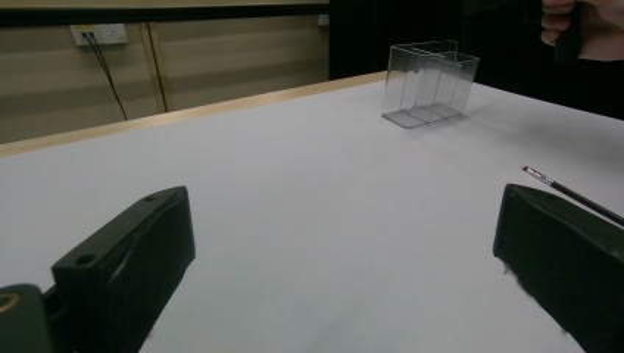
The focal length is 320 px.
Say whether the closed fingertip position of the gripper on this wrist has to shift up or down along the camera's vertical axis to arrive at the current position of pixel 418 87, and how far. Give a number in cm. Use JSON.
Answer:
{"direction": "up", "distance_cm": 12.2}

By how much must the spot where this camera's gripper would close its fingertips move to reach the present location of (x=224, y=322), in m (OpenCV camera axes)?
(-0.063, 0.082, 0.079)

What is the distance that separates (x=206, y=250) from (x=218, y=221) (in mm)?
34

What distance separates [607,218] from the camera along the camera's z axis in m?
0.293

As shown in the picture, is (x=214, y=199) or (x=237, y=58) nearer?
(x=214, y=199)

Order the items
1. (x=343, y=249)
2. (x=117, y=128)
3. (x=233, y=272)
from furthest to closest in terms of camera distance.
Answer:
1. (x=117, y=128)
2. (x=343, y=249)
3. (x=233, y=272)

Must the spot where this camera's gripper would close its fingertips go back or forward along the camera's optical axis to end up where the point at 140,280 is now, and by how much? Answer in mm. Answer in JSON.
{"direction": "back", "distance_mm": 46}

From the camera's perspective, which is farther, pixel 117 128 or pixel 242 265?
pixel 117 128

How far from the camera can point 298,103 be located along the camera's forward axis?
1.678 ft

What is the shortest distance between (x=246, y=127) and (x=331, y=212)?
0.669 feet

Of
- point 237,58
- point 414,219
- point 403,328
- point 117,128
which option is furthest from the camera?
point 237,58

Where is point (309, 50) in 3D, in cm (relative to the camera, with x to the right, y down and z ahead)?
(-0.7, -73.0, 185.0)

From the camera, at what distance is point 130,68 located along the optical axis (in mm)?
1315

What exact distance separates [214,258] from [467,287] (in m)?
0.182

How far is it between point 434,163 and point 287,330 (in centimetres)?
25.7

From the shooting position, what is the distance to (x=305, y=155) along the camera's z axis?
0.371 metres

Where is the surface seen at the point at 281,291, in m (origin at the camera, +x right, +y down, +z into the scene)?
(-0.019, 0.077, 0.212)

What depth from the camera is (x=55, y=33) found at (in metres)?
1.119

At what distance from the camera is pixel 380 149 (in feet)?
1.278

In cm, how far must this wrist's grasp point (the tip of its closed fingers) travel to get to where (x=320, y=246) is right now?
14.5

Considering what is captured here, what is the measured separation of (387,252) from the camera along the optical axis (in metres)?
0.247

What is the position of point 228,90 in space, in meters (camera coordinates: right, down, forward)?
(-0.425, -0.444, 1.645)

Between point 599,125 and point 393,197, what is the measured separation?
41.2 cm

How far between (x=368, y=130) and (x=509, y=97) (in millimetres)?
328

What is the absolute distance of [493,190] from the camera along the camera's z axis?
0.325 metres

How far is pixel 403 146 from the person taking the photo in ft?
1.311
